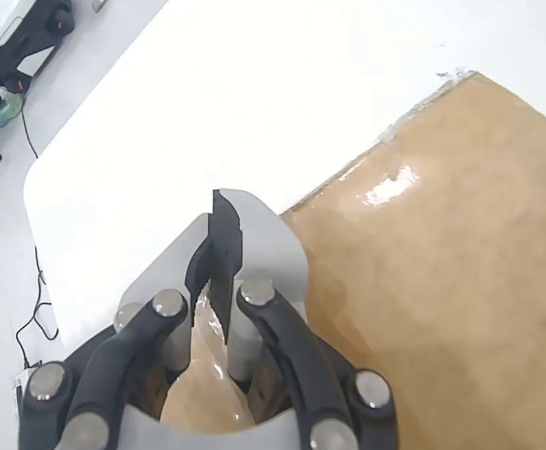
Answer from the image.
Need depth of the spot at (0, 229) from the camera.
Roughly 148.0 cm

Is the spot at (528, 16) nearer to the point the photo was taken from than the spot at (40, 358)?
Yes

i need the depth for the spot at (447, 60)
Roughly 27.7 cm

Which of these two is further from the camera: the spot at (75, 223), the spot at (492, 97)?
The spot at (75, 223)

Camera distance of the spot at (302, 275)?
Roughly 9.6 cm

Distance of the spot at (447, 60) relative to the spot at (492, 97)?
Roughly 21.1 cm

